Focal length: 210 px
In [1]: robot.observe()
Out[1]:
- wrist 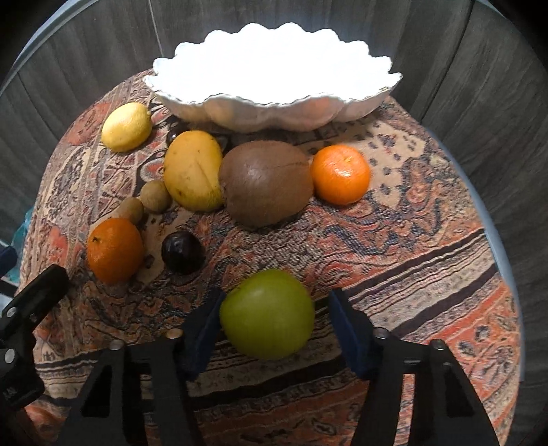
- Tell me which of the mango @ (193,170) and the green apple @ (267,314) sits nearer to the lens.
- Should be the green apple.
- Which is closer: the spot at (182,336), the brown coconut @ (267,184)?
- The spot at (182,336), it seems.
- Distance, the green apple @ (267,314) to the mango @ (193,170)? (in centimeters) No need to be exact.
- Approximately 11 centimetres.
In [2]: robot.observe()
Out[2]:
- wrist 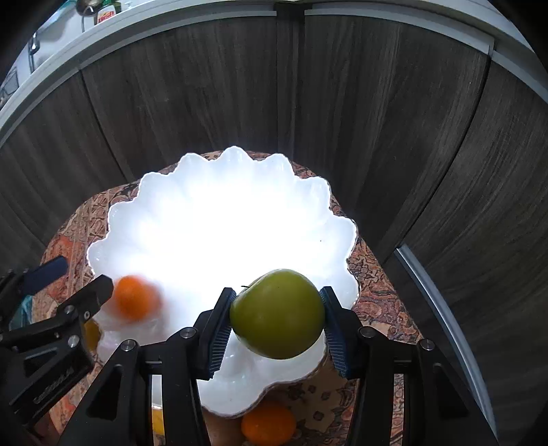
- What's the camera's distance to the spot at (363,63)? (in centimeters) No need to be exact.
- 21 centimetres or so.
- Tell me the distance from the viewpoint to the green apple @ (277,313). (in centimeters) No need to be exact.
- Maybe 8 centimetres.
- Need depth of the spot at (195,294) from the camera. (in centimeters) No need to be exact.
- I'd estimate 21 centimetres.
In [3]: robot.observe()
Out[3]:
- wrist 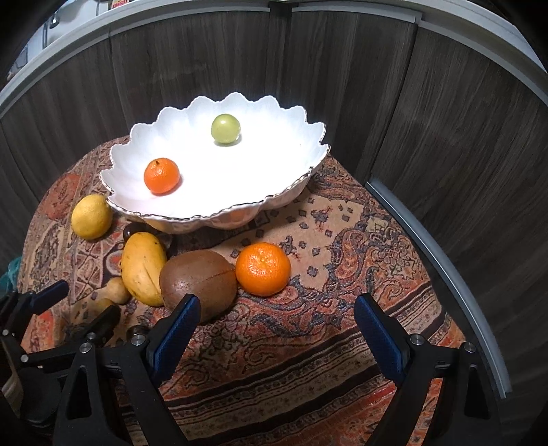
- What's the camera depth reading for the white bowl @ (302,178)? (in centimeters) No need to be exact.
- It's about 17 centimetres away.
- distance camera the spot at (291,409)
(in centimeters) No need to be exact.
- The depth is 12 centimetres.
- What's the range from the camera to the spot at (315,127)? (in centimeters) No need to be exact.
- I'd estimate 25 centimetres.
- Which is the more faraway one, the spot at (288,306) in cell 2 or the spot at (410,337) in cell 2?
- It would be the spot at (410,337) in cell 2.
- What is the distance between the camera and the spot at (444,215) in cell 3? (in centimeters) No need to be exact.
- Close to 26 centimetres.
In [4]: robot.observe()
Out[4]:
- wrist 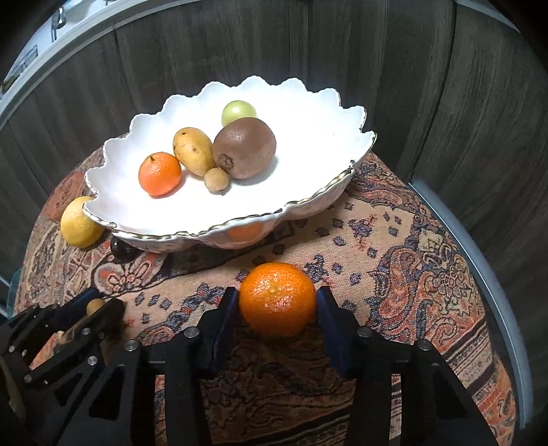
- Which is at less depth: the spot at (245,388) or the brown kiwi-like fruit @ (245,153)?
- It's the spot at (245,388).
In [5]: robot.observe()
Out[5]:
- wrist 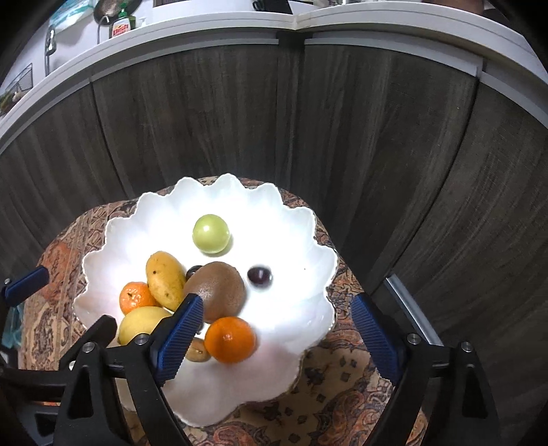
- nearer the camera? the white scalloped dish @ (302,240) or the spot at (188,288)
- The spot at (188,288), by the look of it.
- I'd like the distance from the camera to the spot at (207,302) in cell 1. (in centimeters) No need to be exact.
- Roughly 9 centimetres.
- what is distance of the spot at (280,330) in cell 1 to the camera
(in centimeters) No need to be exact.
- I'd estimate 9 centimetres.
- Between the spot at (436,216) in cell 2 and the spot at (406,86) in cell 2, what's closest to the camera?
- The spot at (406,86) in cell 2 is closer.
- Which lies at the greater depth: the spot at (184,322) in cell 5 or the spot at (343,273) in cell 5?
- The spot at (343,273) in cell 5 is further away.
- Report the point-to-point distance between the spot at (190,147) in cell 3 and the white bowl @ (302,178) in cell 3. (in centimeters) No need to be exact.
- approx 23 centimetres
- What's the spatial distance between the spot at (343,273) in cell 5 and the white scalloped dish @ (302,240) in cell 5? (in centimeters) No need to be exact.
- Approximately 8 centimetres.
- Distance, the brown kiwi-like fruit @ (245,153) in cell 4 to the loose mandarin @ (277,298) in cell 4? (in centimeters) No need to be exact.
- It's about 12 centimetres.
